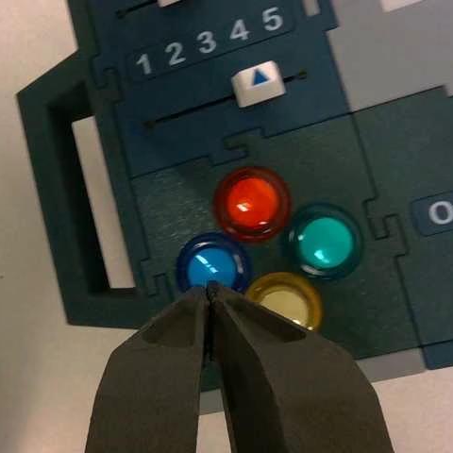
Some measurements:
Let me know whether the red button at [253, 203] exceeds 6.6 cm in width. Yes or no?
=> No.
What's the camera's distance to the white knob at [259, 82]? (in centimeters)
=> 15.9 cm.
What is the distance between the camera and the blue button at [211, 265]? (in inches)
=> 6.5 in.
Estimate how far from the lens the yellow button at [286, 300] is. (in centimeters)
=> 16.0 cm.
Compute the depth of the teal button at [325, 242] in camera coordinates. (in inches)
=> 6.2 in.
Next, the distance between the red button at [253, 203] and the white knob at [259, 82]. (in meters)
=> 0.048 m.
